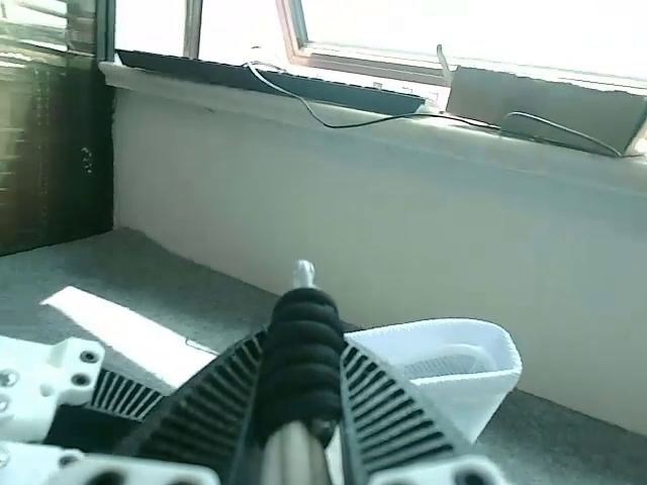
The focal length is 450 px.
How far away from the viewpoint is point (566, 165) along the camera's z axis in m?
0.417

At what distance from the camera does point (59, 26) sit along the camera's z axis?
672mm

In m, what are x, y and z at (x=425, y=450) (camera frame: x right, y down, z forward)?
(0.016, 0.037, 0.082)

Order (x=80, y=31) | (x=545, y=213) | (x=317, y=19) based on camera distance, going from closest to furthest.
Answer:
(x=545, y=213) < (x=80, y=31) < (x=317, y=19)

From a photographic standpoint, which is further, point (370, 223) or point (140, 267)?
point (140, 267)

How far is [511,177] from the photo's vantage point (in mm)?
448

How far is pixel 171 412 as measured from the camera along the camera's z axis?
88 mm

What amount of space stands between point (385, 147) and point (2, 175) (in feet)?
1.876

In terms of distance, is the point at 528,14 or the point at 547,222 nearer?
the point at 547,222

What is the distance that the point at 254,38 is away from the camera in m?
0.983

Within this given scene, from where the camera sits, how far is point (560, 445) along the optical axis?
455mm

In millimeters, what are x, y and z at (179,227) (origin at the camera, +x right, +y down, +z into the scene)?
(-239, -23, 704)

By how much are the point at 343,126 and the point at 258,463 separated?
465 millimetres

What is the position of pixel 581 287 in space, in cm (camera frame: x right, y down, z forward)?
(24.3, 4.4, 45.1)

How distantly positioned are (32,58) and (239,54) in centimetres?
40.4

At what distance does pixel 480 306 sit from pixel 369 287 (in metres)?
0.134

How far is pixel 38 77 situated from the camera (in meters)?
0.674

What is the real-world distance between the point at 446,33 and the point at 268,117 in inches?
17.23

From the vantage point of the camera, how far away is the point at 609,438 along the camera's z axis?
18.57 inches

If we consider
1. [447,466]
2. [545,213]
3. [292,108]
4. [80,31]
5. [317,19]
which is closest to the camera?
[447,466]

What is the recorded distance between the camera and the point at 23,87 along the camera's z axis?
66.5cm

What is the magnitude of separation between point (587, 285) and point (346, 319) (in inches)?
11.02

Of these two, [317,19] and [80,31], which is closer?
[80,31]
